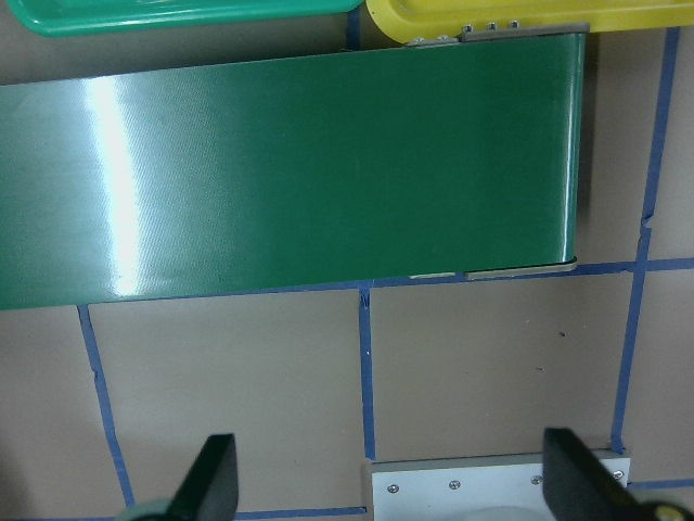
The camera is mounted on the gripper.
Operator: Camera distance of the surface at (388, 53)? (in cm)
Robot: 31 centimeters.
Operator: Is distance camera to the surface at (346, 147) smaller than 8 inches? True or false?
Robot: False.
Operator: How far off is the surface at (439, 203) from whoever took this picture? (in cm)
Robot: 34 centimeters.
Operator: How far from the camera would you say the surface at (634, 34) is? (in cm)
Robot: 37 centimeters.
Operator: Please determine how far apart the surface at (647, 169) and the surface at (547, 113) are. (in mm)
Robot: 141 millimeters.
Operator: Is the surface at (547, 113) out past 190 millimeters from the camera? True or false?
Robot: True.
